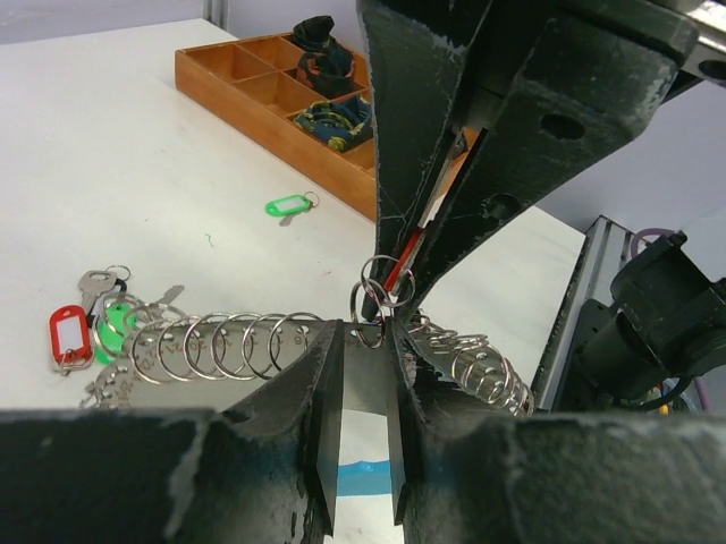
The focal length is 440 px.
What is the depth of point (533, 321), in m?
0.449
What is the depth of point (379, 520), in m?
0.278
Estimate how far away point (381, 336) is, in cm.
14.9
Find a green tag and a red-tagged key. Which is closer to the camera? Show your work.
Green tag: pixel (293, 204), depth: about 46.3 cm
Red-tagged key: pixel (69, 331), depth: about 30.0 cm
Comparison: 30.0 < 46.3
Closer: red-tagged key
